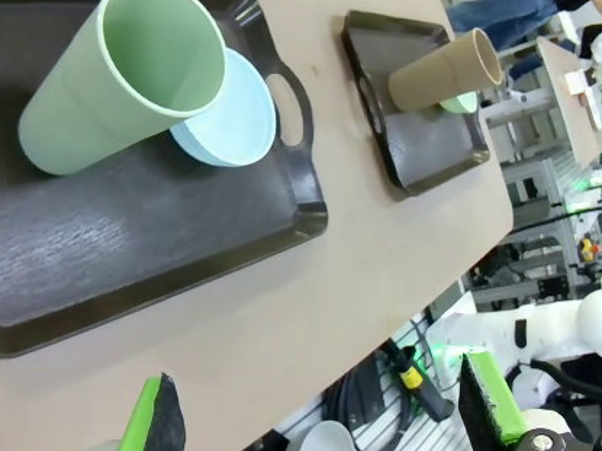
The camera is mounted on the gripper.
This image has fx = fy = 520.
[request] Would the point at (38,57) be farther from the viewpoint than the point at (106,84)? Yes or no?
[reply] Yes
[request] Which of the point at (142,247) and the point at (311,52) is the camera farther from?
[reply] point at (311,52)
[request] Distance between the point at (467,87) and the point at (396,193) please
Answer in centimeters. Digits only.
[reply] 18.5
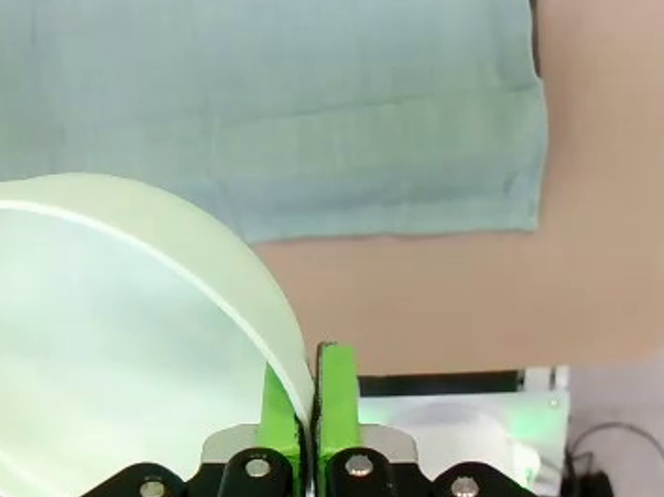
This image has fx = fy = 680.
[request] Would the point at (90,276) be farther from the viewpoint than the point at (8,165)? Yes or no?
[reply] No
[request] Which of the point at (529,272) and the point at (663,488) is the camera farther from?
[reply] point at (663,488)
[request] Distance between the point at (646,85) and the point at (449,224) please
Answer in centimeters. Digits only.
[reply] 14.7
